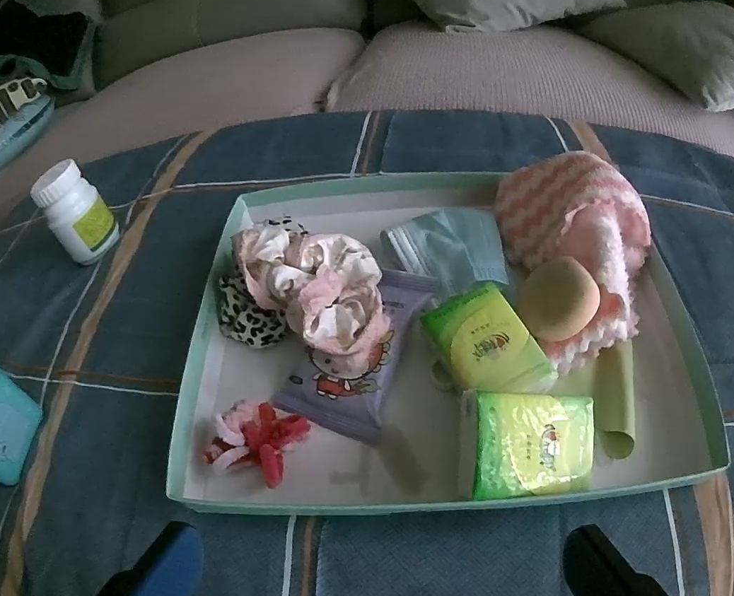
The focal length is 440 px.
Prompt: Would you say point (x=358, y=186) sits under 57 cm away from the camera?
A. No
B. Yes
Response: B

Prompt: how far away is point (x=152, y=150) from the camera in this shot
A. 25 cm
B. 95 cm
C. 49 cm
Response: C

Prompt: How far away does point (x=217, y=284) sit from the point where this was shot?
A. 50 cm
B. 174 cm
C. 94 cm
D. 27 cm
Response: D

